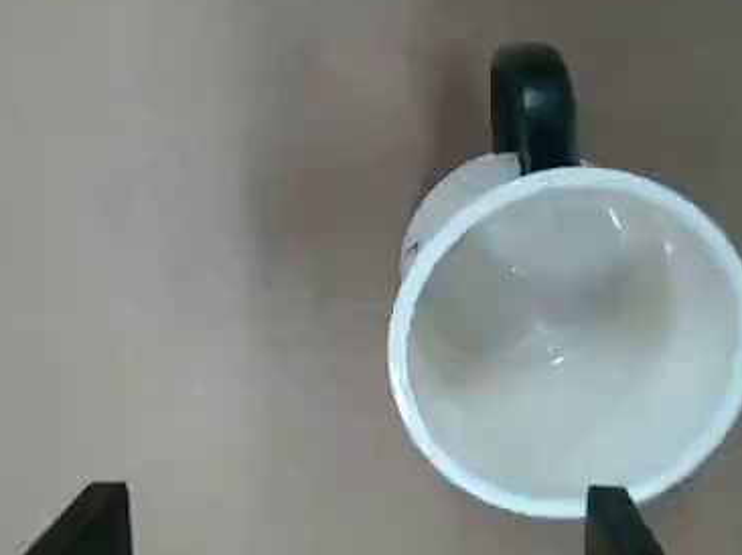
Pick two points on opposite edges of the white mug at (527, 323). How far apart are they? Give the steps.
Physical size ≈ 8.6 cm
Opposite edges: (408, 433), (673, 190)
Size in pixels = √((673 - 408)² + (433 - 190)²) = 360 px
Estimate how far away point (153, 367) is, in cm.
28.6
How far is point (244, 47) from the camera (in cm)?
26.1
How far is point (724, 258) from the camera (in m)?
0.191
